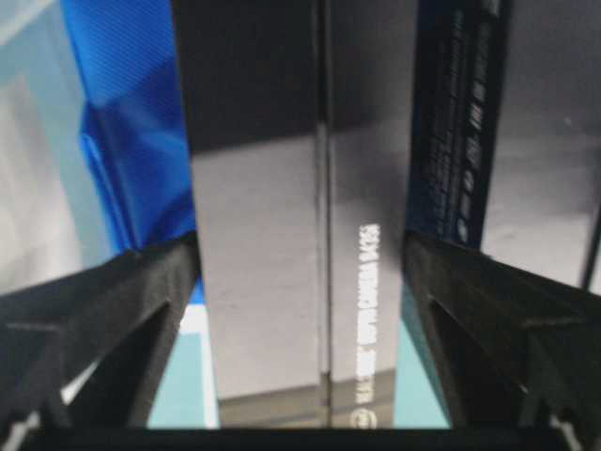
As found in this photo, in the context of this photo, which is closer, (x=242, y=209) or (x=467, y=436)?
(x=467, y=436)

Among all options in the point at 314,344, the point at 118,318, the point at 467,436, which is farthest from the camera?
the point at 314,344

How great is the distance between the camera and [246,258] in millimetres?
151

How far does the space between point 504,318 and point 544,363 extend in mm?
12

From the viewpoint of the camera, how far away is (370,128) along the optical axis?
0.460 ft

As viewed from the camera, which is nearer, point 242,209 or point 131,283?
point 131,283

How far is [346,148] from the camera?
142mm

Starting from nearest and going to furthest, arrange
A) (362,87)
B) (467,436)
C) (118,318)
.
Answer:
(467,436) → (118,318) → (362,87)

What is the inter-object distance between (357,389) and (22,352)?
0.11m

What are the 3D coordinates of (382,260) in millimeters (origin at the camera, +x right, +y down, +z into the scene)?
(24, 10, 157)

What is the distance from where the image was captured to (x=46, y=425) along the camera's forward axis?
87 millimetres

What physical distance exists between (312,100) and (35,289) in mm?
70

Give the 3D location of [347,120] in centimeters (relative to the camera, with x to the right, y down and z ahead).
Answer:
(1.3, -2.3, 13.9)

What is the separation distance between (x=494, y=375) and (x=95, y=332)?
8.3 cm

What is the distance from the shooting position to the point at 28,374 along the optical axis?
8.8cm

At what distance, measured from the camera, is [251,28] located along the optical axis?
12.7 centimetres

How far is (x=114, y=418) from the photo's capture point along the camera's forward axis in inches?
4.82

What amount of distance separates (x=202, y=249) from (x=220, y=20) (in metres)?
0.06

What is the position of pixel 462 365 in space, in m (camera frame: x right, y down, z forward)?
(0.037, 0.032, 0.131)

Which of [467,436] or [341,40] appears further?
[341,40]

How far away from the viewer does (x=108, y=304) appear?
4.20 inches

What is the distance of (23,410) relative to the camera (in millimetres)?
87
